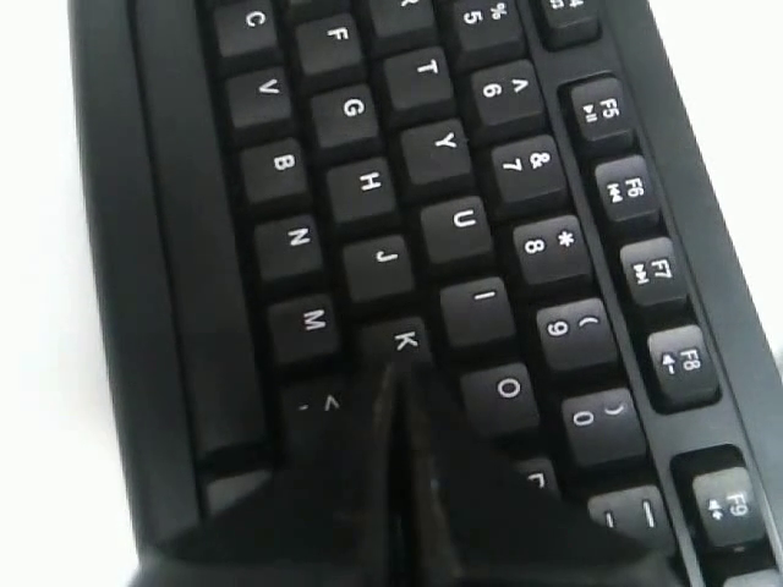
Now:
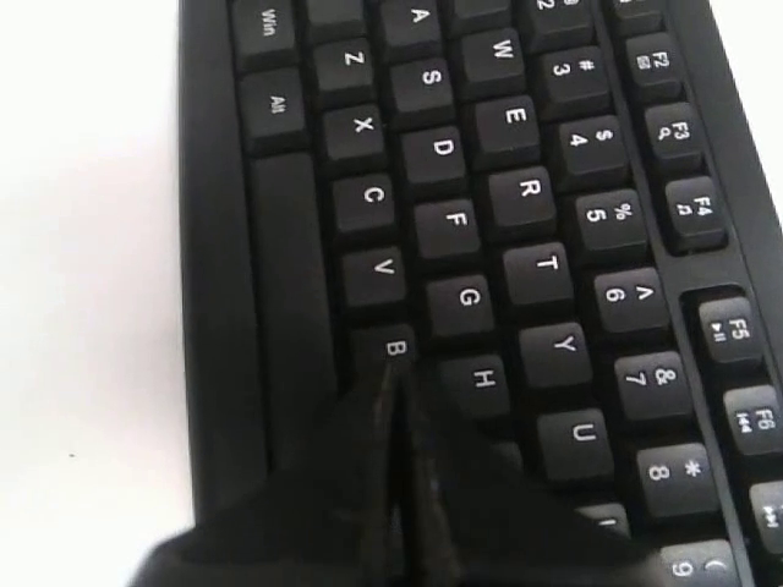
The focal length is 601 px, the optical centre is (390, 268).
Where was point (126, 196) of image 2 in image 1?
[22, 59]
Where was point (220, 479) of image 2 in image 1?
[125, 303]
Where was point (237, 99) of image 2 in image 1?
out of view
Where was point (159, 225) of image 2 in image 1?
[56, 83]
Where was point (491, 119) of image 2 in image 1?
out of view
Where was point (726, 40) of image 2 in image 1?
out of view
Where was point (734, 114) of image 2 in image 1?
out of view
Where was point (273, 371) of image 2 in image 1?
[168, 196]
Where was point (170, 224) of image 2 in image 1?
[67, 81]
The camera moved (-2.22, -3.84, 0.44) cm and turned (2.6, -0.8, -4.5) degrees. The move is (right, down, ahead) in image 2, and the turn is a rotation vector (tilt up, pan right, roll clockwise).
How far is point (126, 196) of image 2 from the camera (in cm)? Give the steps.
In image 1: (22, 59)
Lens distortion: small
Corrected for the turn = (22, 59) rotated by (-2.6, 0.8, 4.5) degrees = (55, 64)
Disparity in y = 64 - 196 = -132 px
Pixels from centre = 64 - 268 = -204 px
Depth = (focal length × move down - pixels from centre × move ahead) / disparity = (601 × (-3.84) - (-204) × 0.44) / (-132) = (-2307.84 - (-89.76)) / (-132) = -2218.08 / (-132) = 16.8 cm
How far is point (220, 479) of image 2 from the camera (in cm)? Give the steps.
In image 1: (125, 303)
Lens distortion: small
Corrected for the turn = (125, 303) rotated by (-2.6, 0.8, 4.5) degrees = (131, 310)
Disparity in y = 310 - 479 = -169 px
Pixels from centre = 310 - 268 = 42 px
Depth = (focal length × move down - pixels from centre × move ahead) / disparity = (601 × (-3.84) - 42 × 0.44) / (-169) = (-2307.84 - 18.48) / (-169) = -2326.32 / (-169) = 13.8 cm
